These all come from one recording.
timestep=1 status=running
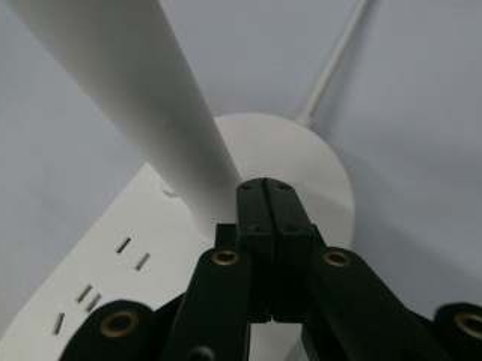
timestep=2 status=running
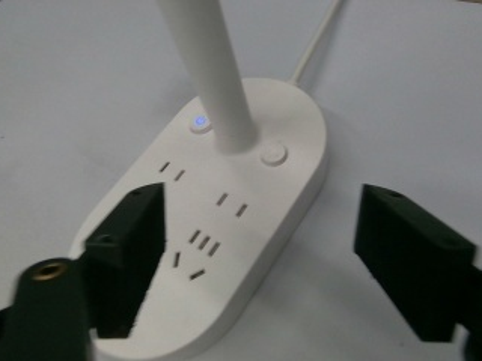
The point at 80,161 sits 10in from the camera.
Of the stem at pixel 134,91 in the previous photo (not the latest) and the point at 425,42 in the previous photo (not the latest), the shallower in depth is the stem at pixel 134,91 in the previous photo (not the latest).
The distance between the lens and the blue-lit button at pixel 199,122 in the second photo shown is 8in.
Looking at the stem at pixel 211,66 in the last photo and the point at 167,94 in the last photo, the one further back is the point at 167,94 in the last photo.
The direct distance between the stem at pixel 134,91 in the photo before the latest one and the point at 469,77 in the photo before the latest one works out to 7in.
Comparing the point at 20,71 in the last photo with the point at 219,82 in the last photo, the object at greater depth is the point at 20,71 in the last photo.
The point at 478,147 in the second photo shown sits 7in from the camera.
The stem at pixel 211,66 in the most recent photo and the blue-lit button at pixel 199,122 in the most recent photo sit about 3in from each other.
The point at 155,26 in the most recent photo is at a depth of 13in.
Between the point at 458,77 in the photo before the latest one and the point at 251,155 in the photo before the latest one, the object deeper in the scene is the point at 458,77 in the photo before the latest one.
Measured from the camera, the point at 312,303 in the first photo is 3in away.
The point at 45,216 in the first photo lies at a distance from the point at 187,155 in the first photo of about 6in.
